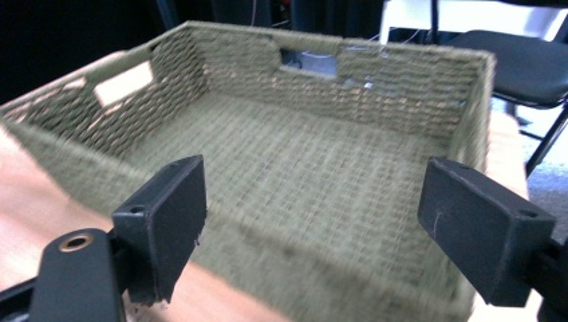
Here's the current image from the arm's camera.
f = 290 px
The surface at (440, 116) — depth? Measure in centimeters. Approximately 32.3cm.
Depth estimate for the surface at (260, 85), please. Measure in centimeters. Approximately 42.4cm.
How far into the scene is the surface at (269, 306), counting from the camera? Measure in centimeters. Approximately 23.1cm.
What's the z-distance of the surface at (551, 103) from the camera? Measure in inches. Approximately 28.7in.
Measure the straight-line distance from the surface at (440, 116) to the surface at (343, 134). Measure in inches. Approximately 4.4in.
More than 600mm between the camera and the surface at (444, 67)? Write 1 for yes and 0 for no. 0
